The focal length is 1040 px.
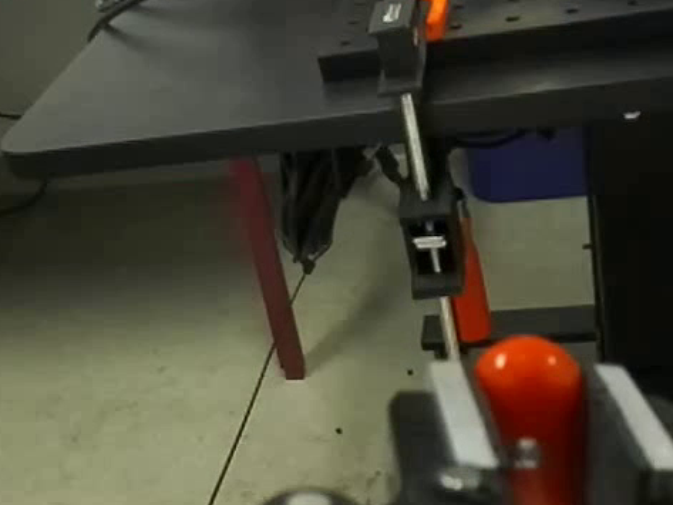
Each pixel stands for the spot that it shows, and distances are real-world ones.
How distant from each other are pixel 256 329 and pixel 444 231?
131.9 centimetres

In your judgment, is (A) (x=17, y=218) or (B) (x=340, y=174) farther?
(A) (x=17, y=218)

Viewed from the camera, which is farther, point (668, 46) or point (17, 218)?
point (17, 218)

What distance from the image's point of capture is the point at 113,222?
217.8 cm

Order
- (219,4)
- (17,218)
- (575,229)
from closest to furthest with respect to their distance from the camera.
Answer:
(219,4) < (575,229) < (17,218)

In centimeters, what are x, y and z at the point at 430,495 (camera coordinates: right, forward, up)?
(1.2, 12.7, -3.0)

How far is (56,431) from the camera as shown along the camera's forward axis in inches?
64.10

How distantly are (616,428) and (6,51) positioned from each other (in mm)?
2221

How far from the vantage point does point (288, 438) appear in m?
1.49

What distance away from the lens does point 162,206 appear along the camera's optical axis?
7.167 ft

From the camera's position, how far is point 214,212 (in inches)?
83.10

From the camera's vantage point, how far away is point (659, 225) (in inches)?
21.48

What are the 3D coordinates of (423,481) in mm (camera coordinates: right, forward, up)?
(11, 129, -29)

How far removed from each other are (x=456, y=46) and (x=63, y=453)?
4.222 ft

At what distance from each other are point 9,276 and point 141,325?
41.5 cm

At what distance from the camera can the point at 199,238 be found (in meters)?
2.04

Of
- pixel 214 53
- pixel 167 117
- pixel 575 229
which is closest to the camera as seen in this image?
pixel 167 117

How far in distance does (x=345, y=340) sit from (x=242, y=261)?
35.8 centimetres

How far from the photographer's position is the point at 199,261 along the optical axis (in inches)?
77.59

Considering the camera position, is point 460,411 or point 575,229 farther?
point 575,229

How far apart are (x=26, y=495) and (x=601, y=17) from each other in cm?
130.5

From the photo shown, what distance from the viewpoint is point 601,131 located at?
0.52 m

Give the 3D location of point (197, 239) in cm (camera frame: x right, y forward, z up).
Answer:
(-27.2, 203.7, 2.4)
